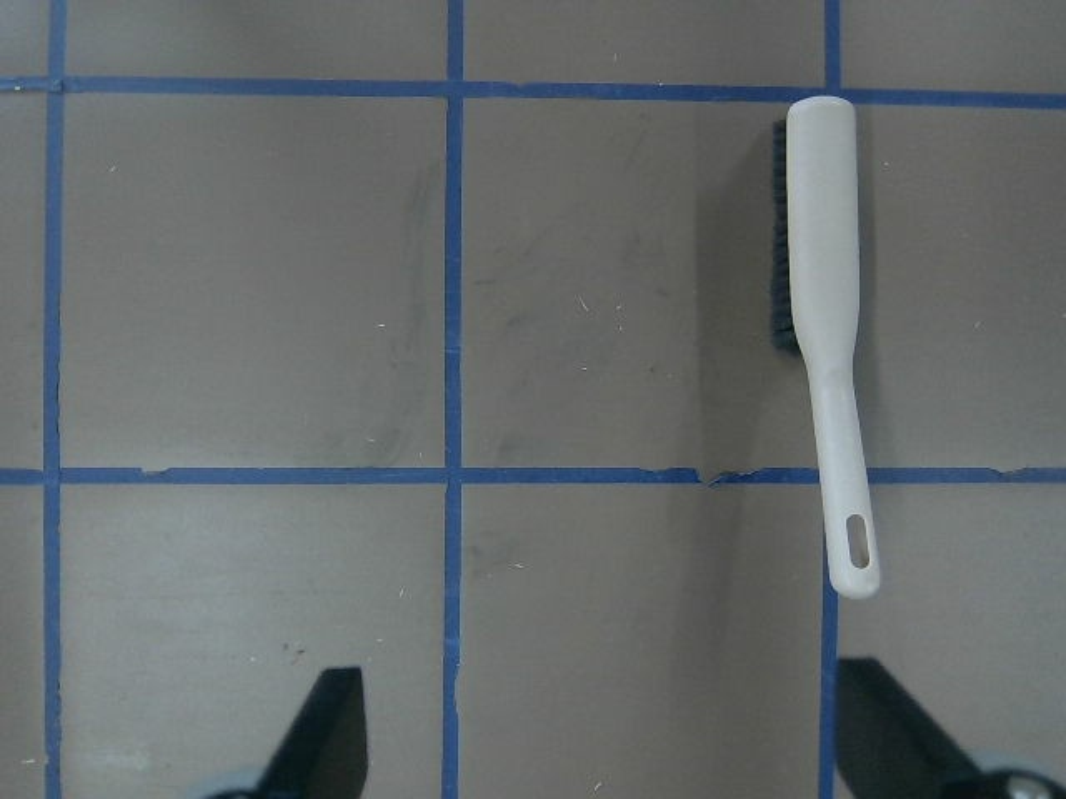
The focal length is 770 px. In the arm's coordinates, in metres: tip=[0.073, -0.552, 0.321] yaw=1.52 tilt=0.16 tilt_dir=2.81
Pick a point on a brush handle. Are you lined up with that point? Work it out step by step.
Brush handle: at (820, 129)
Where the gripper would land: (538, 521)
Gap right in the image ~ 0.157 m
Gap up in the image ~ 0.218 m
Image right, in the arm's axes = (cos(yaw), sin(yaw)) = (cos(1.52), sin(1.52)) = (0.051, 0.999)
Image up, in the arm's axes = (-sin(yaw), cos(yaw)) = (-0.999, 0.051)
Move = gap right * image right + gap up * image up = 0.157 * (0.051, 0.999) + 0.218 * (-0.999, 0.051) = (-0.210, 0.168) m
Target = tip + move = (0.073, -0.552) + (-0.210, 0.168) = (-0.137, -0.384) m
Length of the move = sqrt((-0.210)**2 + 0.168**2) = 0.269 m
Lined up (within 0.02 m)? 0.269 >= 0.02, so no
